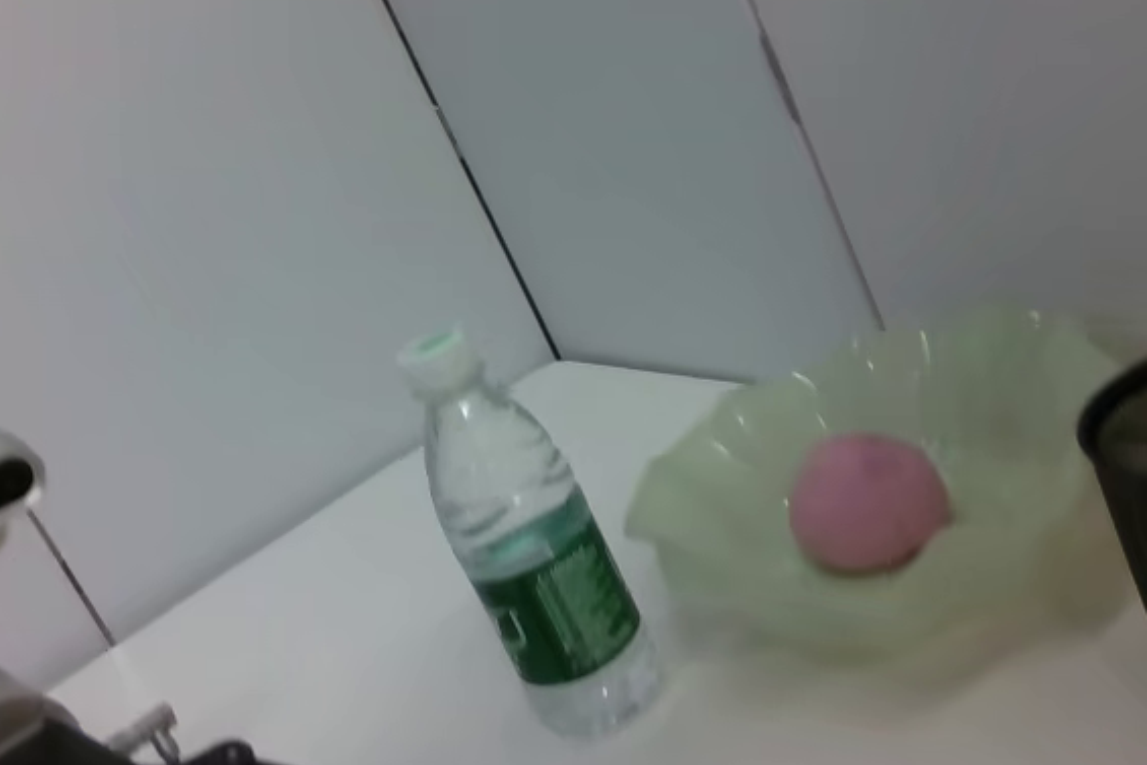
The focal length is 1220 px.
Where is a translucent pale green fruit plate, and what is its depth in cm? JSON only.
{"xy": [987, 388], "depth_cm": 56.5}
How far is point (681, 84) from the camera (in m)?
0.683
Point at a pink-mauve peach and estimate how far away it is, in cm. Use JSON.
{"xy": [869, 500], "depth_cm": 51.7}
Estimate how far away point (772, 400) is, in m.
0.613
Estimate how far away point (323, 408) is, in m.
0.930
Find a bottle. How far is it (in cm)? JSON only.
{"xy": [512, 510], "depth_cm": 48.9}
